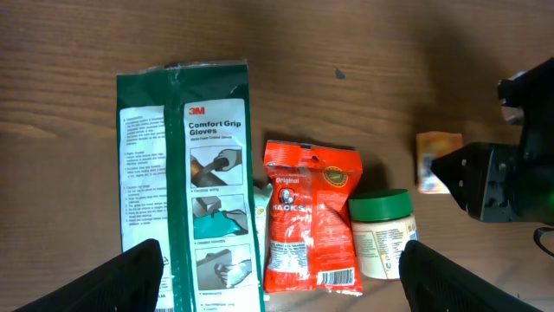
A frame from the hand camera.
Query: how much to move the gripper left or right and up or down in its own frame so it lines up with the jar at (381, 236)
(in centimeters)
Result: right: 10.2 centimeters, down: 12.1 centimeters
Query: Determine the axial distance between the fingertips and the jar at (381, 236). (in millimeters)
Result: ~145 millimeters
